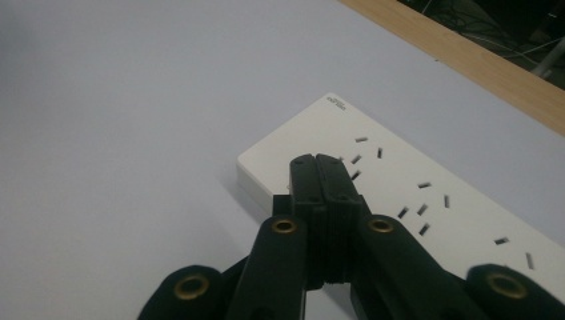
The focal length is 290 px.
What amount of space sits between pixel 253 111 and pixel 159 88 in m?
0.08

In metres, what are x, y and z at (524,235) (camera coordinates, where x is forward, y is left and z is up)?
(0.147, -0.124, -0.039)

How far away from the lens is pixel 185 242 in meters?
0.16

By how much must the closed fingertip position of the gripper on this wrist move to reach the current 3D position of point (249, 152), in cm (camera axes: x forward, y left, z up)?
(5.7, 2.8, 1.1)

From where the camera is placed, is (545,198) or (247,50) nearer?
(545,198)

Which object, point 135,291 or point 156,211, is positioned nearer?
point 135,291

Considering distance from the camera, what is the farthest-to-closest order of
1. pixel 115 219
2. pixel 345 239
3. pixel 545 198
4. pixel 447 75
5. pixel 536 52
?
pixel 536 52 > pixel 447 75 > pixel 545 198 > pixel 115 219 > pixel 345 239

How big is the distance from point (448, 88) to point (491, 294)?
243 millimetres

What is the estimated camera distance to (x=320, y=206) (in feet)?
0.26

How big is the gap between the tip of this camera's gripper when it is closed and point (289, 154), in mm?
59

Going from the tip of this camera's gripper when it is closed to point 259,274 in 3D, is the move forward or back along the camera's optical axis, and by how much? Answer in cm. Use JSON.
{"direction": "back", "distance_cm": 5.6}

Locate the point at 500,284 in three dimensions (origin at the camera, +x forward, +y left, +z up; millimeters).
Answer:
(54, -41, -24)

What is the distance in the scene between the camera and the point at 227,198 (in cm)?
17.9

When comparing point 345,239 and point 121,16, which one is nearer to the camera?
point 345,239

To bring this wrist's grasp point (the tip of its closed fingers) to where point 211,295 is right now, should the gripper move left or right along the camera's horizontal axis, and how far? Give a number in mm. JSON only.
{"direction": "left", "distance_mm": 22}

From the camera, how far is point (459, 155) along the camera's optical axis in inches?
8.29

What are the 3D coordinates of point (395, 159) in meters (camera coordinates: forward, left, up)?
(0.172, -0.067, 0.000)

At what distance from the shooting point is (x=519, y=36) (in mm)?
1474

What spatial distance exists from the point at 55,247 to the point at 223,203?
9.1 cm

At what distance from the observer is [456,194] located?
160 millimetres

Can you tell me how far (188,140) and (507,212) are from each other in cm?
19.7

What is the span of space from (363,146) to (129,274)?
0.15 metres

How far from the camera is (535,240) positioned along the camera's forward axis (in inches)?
5.72

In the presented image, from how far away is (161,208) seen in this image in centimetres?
17.2

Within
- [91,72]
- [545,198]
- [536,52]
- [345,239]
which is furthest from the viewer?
[536,52]

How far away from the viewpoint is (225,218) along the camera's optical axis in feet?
0.56

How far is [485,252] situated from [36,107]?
301 mm
